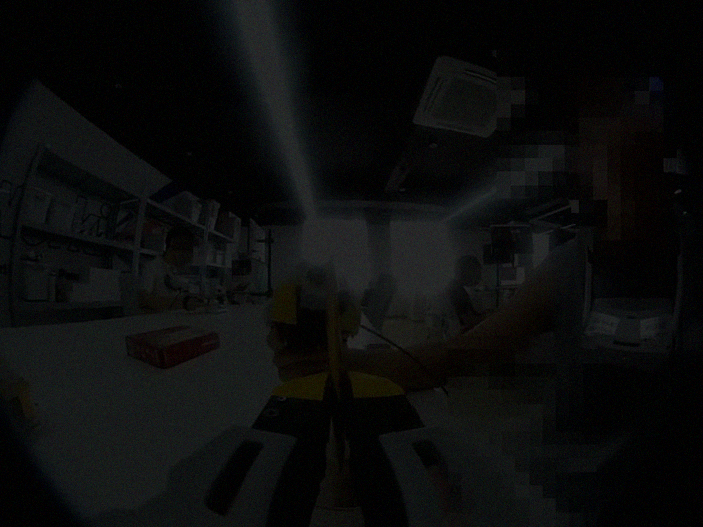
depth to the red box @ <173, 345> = 38 centimetres
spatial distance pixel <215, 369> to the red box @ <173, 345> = 11 centimetres
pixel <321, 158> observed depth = 326 centimetres
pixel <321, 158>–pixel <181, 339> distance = 336 centimetres
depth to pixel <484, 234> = 494 centimetres
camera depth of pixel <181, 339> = 43 centimetres
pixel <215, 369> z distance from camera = 41 centimetres
